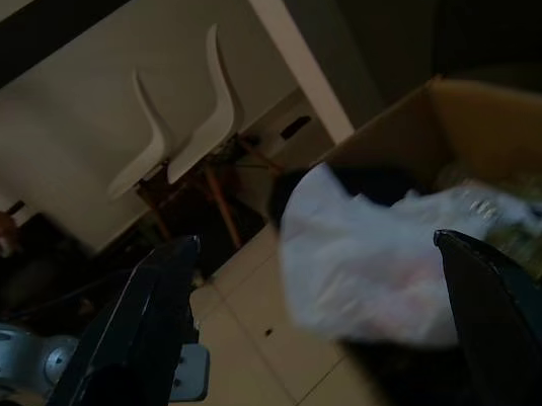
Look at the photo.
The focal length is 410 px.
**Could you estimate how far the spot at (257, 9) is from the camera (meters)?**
It's about 1.011 m away.

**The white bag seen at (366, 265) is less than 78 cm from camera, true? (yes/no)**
Yes.

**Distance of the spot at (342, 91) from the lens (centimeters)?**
Its depth is about 100.2 cm.

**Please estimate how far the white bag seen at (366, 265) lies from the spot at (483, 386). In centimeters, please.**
That's roughly 23.5 cm.

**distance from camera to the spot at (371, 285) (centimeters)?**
Roughly 30.4 cm.

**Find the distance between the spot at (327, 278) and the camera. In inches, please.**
It's 12.5 in away.

